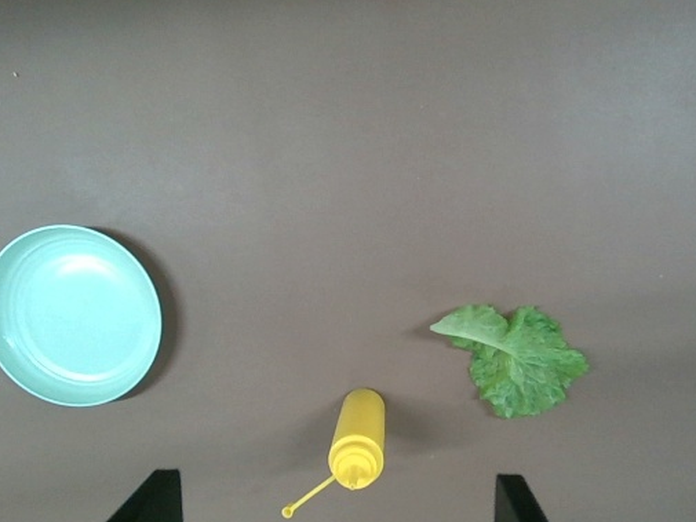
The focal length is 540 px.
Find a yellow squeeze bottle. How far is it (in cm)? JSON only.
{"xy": [359, 438], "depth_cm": 45.5}
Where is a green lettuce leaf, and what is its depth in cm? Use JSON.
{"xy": [521, 360], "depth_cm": 55.9}
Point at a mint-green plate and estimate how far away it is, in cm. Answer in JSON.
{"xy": [72, 313], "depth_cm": 58.6}
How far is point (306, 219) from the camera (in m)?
0.567
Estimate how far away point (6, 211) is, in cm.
58.0
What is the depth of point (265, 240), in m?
0.572
